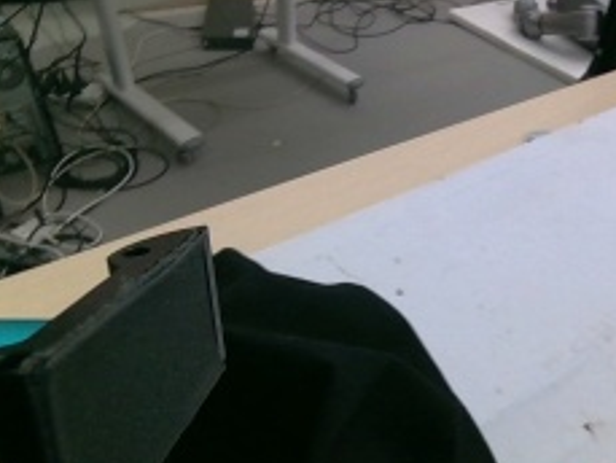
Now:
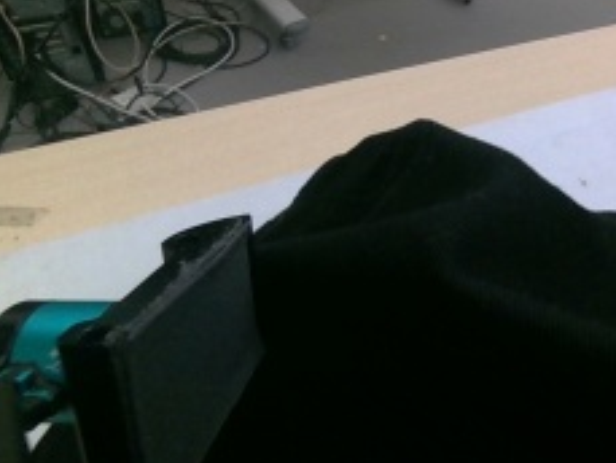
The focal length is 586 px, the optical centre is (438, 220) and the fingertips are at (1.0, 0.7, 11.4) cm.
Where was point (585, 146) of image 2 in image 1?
[399, 233]
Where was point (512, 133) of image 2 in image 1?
[347, 230]
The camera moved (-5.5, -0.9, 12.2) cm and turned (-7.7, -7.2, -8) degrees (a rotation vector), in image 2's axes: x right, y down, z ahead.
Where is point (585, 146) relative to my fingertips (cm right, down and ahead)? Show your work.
Match in image 1: (399, 233)
Lens distortion: small
Corrected for the turn = (399, 233) rotated by (7.7, 7.2, 8) degrees = (477, 154)
Parallax in x = 477 − 585 = -108 px
Pixels from centre = 477 − 438 = 39 px
Depth = (focal length × move right − pixels from centre × move ahead) ÷ parallax = (586 × (-5.5) − 39 × 12.2) ÷ (-108) = (-3223 − 475.8) ÷ (-108) = -3698.8 ÷ (-108) = 34.2 cm
Right of the camera = (x − centre x) × depth ÷ focal length = (585 − 438) × 34.2 ÷ 586 = 8.6 cm
Down from the camera = (y − centre y) × depth ÷ focal length = (146 − 220) × 34.2 ÷ 586 = -4.3 cm
Offset = (right, down, depth) − fingertips = (8.6, -4.3, 34.2) − (1.0, 0.7, 11.4) = (7.6, -5.0, 22.8) cm
If I closed now, would that point be between the fingertips? no
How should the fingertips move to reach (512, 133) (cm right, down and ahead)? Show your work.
Match in image 1: (347, 230)
Lens distortion: small
Corrected for the turn = (347, 230) rotated by (7.7, 7.2, 8) degrees = (426, 144)
Parallax in x = 426 − 512 = -86 px
Pixels from centre = 426 − 438 = -12 px
Depth = (focal length × move right − pixels from centre × move ahead) ÷ parallax = (586 × (-5.5) − (-12) × 12.2) ÷ (-86) = (-3223 − (-146.4)) ÷ (-86) = -3076.6 ÷ (-86) = 35.8 cm
Right of the camera = (x − centre x) × depth ÷ focal length = (512 − 438) × 35.8 ÷ 586 = 4.5 cm
Down from the camera = (y − centre y) × depth ÷ focal length = (133 − 220) × 35.8 ÷ 586 = -5.3 cm
Offset = (right, down, depth) − fingertips = (4.5, -5.3, 35.8) − (1.0, 0.7, 11.4) = (3.5, -6.0, 24.4) cm
If I closed now, would that point be between the fingertips? no
